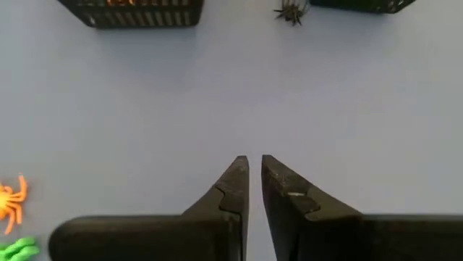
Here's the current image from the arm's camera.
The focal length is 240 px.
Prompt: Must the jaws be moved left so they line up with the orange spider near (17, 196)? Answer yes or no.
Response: Yes

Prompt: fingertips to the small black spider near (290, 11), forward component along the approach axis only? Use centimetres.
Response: 14.0 cm from the fingertips.

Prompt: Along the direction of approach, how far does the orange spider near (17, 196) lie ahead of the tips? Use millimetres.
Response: 22 mm or so.

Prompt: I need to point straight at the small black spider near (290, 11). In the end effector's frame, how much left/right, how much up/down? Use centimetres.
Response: Go 4.3 cm to the right and 8.0 cm up.

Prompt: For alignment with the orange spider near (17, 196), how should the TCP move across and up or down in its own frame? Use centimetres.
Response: Aligning the claw with the orange spider near (17, 196) in the gripper's own frame takes 14.1 cm to the left and 3.3 cm down.

